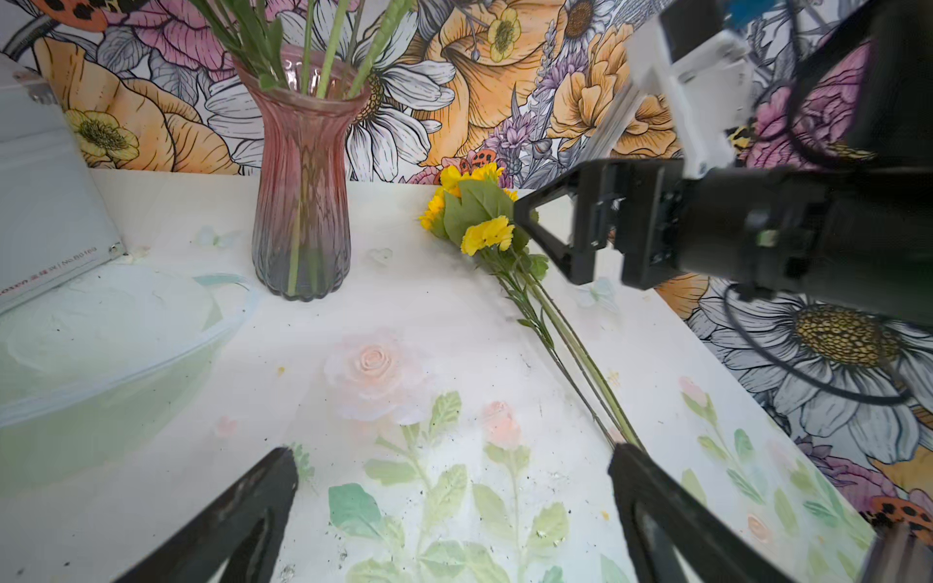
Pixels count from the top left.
Q1. If the yellow flower at (490, 233) were picked up and set down right beside the vase at (302, 219), would it have moved mostly away from the camera or toward the camera?
A1. toward the camera

Q2. If a depth cutoff kept only the closer of the yellow flower at (490, 233) and the vase at (302, 219), would the yellow flower at (490, 233) be cut out?
A2. yes

Q3. Suppose the image is rotated so its right edge becomes the top edge. Would the yellow flower at (490, 233) be below or above the vase at (302, 219)?
A3. above

Q4. To put the vase at (302, 219) on the opposite side of the yellow flower at (490, 233) in the camera's view, should it be moved right or left?
A4. right

